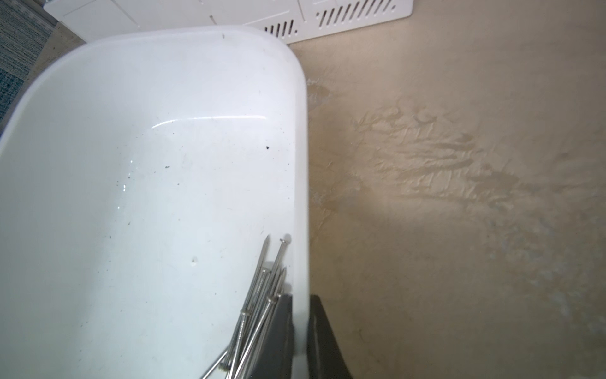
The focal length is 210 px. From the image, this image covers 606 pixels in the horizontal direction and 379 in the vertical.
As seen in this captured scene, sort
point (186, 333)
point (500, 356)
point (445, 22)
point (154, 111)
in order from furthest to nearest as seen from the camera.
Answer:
1. point (154, 111)
2. point (445, 22)
3. point (186, 333)
4. point (500, 356)

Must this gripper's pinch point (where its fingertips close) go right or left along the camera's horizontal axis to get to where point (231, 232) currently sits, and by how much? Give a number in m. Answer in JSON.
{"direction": "left", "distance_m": 0.048}

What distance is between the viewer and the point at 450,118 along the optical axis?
0.442ft

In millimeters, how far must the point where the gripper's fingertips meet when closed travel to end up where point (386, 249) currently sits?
61

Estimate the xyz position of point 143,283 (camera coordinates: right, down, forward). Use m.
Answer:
(-0.107, 0.061, 0.145)

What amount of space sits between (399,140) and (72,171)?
0.223 meters

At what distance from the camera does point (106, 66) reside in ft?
0.477

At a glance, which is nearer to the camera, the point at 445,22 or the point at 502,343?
the point at 502,343

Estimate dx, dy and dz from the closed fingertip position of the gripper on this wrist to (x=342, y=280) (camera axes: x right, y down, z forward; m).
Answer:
(0.025, 0.002, 0.033)

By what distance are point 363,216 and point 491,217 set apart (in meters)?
0.066

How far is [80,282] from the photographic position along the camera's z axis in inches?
5.62

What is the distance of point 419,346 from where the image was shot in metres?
0.108

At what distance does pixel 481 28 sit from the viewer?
145mm

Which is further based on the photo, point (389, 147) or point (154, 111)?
point (154, 111)

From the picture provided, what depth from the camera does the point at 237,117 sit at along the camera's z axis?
6.91 inches

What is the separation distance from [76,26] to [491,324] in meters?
0.397

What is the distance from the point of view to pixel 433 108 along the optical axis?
14.0 centimetres

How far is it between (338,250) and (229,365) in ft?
0.289

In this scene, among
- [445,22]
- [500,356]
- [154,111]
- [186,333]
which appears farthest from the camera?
[154,111]

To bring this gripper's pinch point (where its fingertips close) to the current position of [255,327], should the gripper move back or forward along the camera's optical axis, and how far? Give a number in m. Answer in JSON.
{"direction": "forward", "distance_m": 0.031}

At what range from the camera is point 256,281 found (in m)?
0.135

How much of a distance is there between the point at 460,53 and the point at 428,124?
5.4 centimetres

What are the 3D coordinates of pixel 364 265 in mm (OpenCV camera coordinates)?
(39, 43, 127)

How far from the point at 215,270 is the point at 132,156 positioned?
0.116 m

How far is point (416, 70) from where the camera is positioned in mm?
152

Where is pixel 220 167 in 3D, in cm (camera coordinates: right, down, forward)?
(-6.2, -1.5, 16.5)

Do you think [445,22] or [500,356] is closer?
[500,356]
